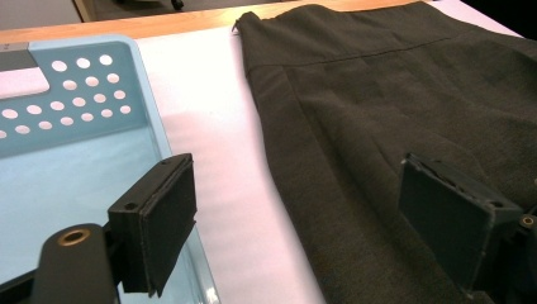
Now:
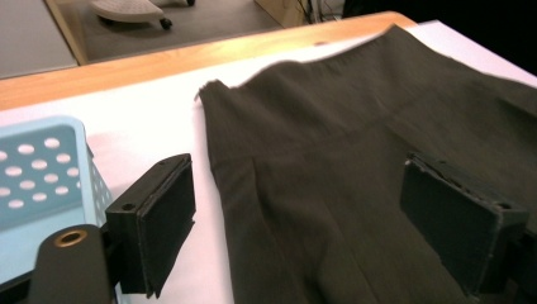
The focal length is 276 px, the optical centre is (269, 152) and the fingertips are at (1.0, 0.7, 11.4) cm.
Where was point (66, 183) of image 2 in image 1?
[113, 106]
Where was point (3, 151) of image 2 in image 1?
[63, 61]
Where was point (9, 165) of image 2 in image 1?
[67, 78]
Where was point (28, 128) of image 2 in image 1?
[87, 42]
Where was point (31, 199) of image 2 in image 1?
[80, 118]
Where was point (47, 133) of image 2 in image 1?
[102, 50]
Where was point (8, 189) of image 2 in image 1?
[62, 104]
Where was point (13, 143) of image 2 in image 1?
[72, 56]
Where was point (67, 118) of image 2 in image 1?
[123, 36]
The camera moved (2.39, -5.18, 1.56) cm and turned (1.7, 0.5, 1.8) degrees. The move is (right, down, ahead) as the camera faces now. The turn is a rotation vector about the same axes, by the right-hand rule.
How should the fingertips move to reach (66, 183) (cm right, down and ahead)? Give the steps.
Match in image 1: (113, 106)
Lens distortion: small
Corrected for the turn = (113, 106) rotated by (-1.7, -0.5, -1.8) degrees = (109, 119)
Disparity in y = 119 - 183 = -64 px
Pixels from centre = 119 - 152 = -33 px
Depth = (focal length * move down - pixels from centre * move ahead) / disparity = (276 * (-5.18) - (-33) * 1.56) / (-64) = (-1429.68 - (-51.48)) / (-64) = -1378.2 / (-64) = 21.5 cm
Right of the camera: about -16.0 cm
Down from the camera: about 2.5 cm
From the fingertips = (right, down, depth) - fingertips = (-16.0, 2.5, 21.5) - (1.0, 0.7, 11.4) = (-17.0, 1.8, 10.1) cm
Between the fingers? no
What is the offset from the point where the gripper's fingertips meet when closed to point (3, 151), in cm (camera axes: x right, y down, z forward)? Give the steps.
Match in image 1: (63, 61)
Lens distortion: small
Corrected for the turn = (63, 61) rotated by (-1.7, -0.5, -1.8) degrees = (58, 76)
Disparity in y = 76 - 151 = -75 px
Pixels from centre = 76 - 152 = -76 px
Depth = (focal length * move down - pixels from centre * move ahead) / disparity = (276 * (-5.18) - (-76) * 1.56) / (-75) = (-1429.68 - (-118.56)) / (-75) = -1311.12 / (-75) = 17.5 cm
Right of the camera = (x - centre x) * depth / focal length = (3 - 269) * 17.5 / 276 = -16.9 cm
Down from the camera = (y - centre y) * depth / focal length = (151 - 152) * 17.5 / 276 = -0.1 cm
From the fingertips = (right, down, depth) - fingertips = (-16.9, -0.1, 17.5) - (1.0, 0.7, 11.4) = (-17.9, -0.8, 6.1) cm
Between the fingers? no
